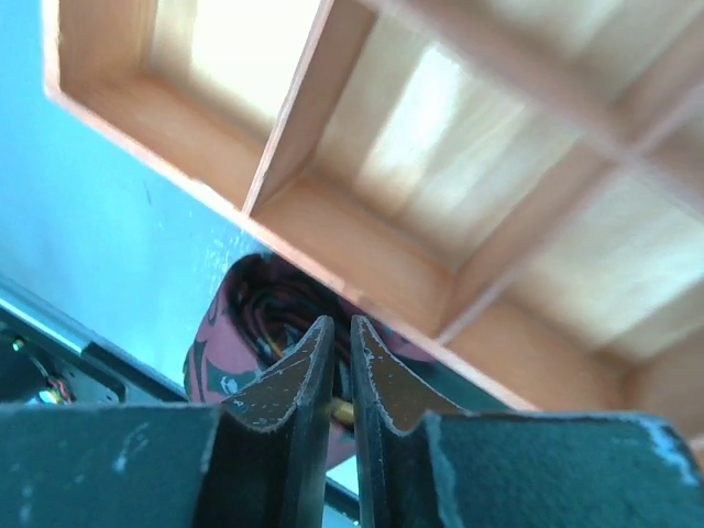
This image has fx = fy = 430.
Operator: Compute the depth of the spot at column 485, row 334 in camera coordinates. (in cm) Roughly is fine.
Robot: 17 centimeters
Operator: If you measured straight from the spot at column 685, row 298 to the spot at column 139, row 43 with a ruler, what would you get, in cm? Roughly is fine.
Robot: 24 centimeters
Operator: Which object, the spot at column 139, row 43 or the spot at column 117, row 172, has more distance to the camera?
Robot: The spot at column 117, row 172
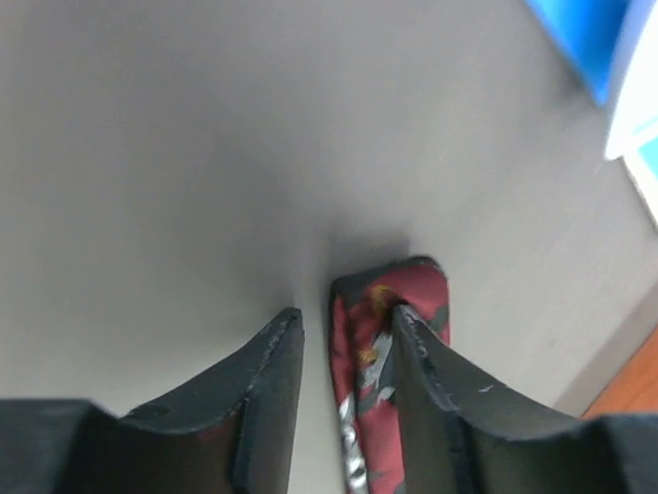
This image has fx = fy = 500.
Operator: Compute the depth of the spot at column 23, row 309 in camera coordinates. (in cm) Roughly is fine.
Robot: 12 centimeters
Operator: If you measured straight from the spot at column 328, row 360 to the spot at column 51, row 472 with a ruler, what would you get, in cm? Roughly is fine.
Robot: 13 centimeters
Operator: Which object, the spot at column 328, row 360 or the spot at column 547, row 270, has more distance to the camera?
Robot: The spot at column 547, row 270
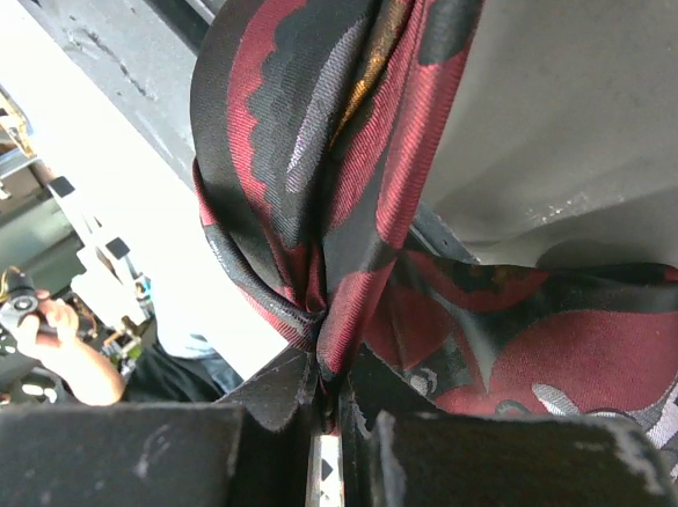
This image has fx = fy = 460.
Operator: Compute the depth of the spot at column 206, row 311 in camera coordinates. (in cm) Roughly is fine.
Robot: 55 centimeters
Operator: If you measured straight from the spot at column 206, row 311 to the spot at column 143, row 191 with a ruler, what would you get, in cm? Roughly is fine.
Robot: 20 centimeters
Operator: Which object, the spot at column 143, row 191 or the spot at column 520, row 170, has more distance to the camera?
Robot: The spot at column 143, row 191
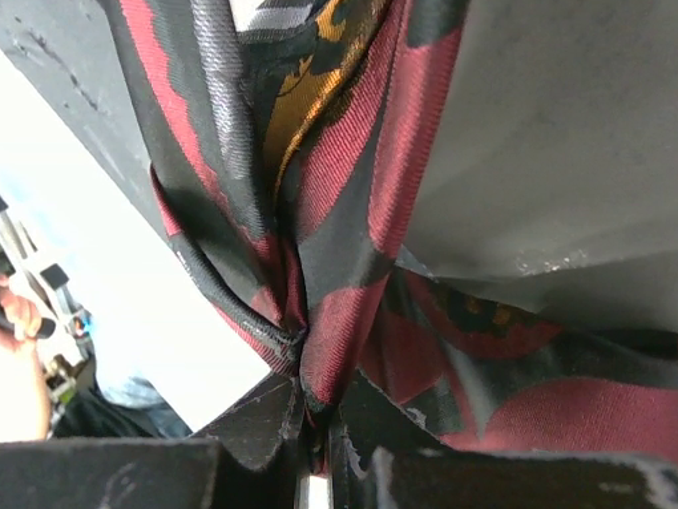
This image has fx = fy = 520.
Operator: Compute the depth of the spot at column 176, row 262 in camera coordinates. (in cm) Roughly is fine.
Robot: 30 centimeters
Operator: If you measured straight from the spot at column 27, row 117 to the spot at column 89, row 246 with a ruler, what would you get, in cm? Roughly is fine.
Robot: 13 centimeters
Operator: Which object, the spot at column 27, row 117 or the spot at column 301, row 230, has more distance to the camera?
Robot: The spot at column 27, row 117
